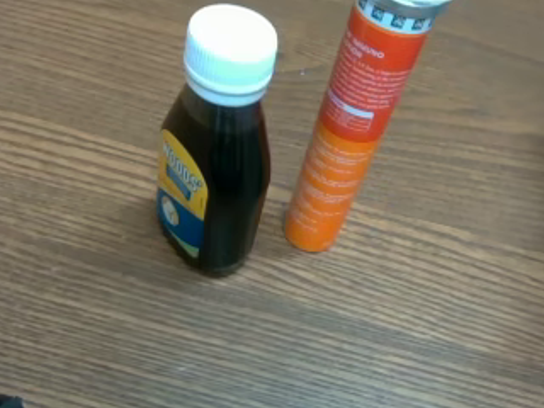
**Question:** Guess how far the orange tube is from the lens. Use m. Answer in JSON.
**Answer:** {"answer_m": 0.199}

**Question:** If you measured straight from the dark bottle seen at (213, 164) to the orange tube seen at (362, 96) with a ruler, what would you get, in m? Answer in JSON.
**Answer:** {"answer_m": 0.059}

**Question:** how wide would u say the dark bottle is
Use m. Answer in JSON.
**Answer:** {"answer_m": 0.040}

**Question:** please estimate depth for the dark bottle
Use m. Answer in JSON.
**Answer:** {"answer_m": 0.201}

